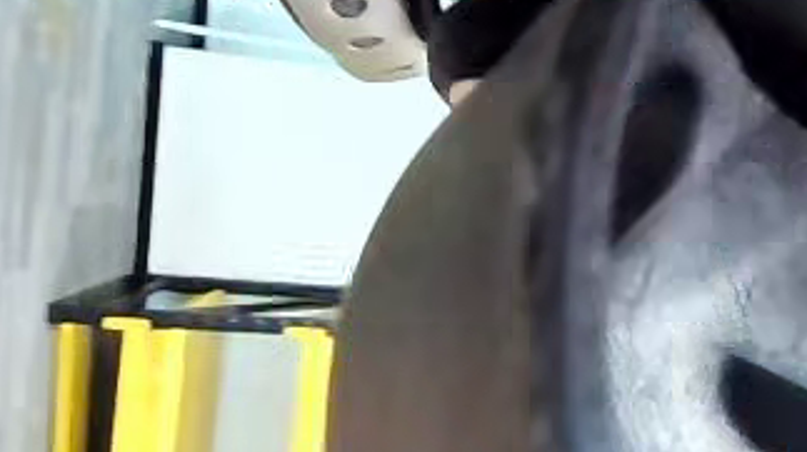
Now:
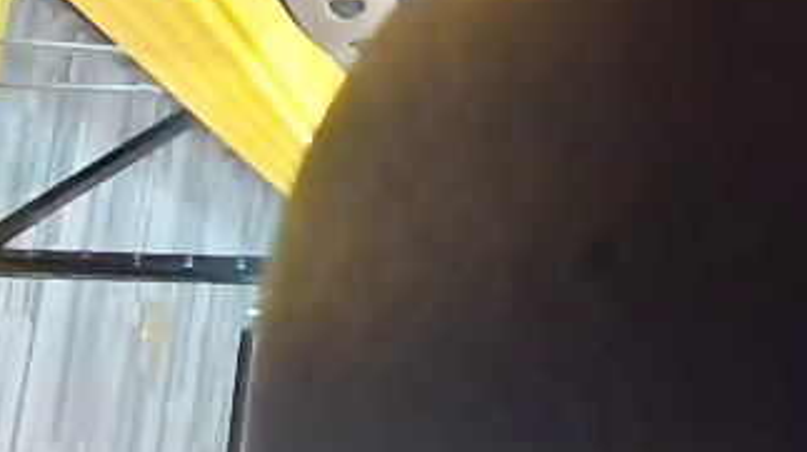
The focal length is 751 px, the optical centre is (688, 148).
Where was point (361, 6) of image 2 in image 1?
on the gripper
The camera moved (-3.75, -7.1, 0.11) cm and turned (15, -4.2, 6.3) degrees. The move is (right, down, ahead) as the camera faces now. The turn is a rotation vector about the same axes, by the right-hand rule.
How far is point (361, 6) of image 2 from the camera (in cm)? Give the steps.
Same point in image 1: it moves with the camera, so can't triangulate
Depth by eye: about 10.9 cm
